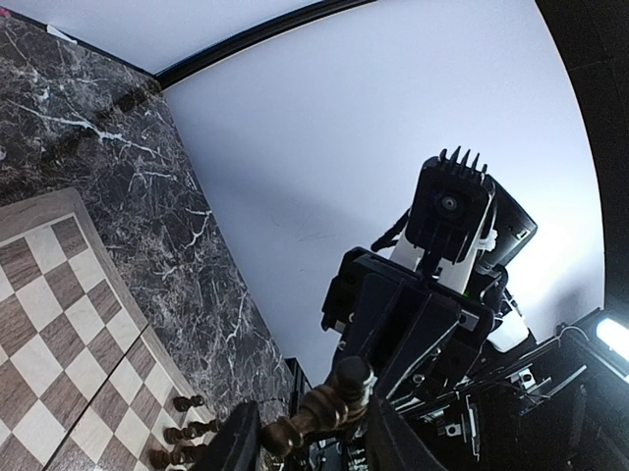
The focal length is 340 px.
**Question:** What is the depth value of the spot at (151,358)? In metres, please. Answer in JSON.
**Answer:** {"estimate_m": 0.267}

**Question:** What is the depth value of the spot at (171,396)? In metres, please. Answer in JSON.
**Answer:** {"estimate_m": 0.269}

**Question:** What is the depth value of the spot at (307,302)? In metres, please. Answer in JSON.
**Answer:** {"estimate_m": 0.769}

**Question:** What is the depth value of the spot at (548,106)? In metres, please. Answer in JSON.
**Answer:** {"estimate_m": 0.639}

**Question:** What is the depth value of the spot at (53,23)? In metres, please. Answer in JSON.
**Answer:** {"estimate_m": 0.285}

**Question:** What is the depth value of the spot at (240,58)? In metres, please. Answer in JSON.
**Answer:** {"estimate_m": 0.656}

